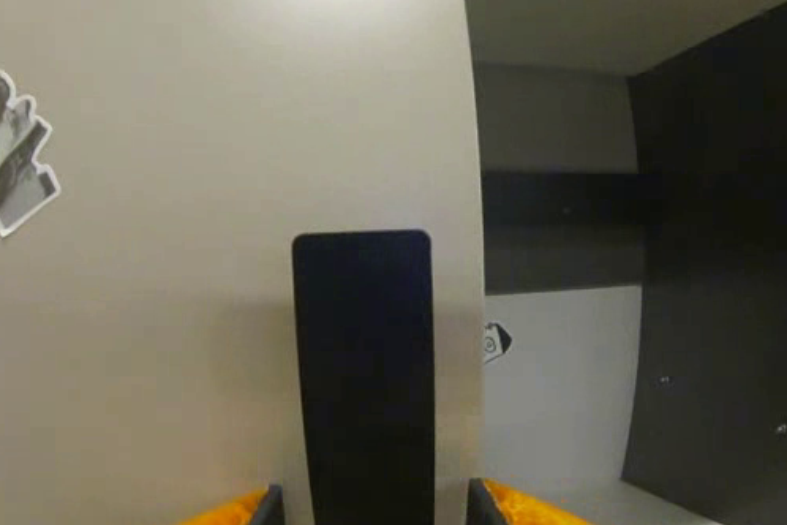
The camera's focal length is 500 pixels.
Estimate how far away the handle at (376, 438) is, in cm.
13.4
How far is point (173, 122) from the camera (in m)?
0.140
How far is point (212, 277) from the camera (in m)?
0.143
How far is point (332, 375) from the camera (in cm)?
12.6
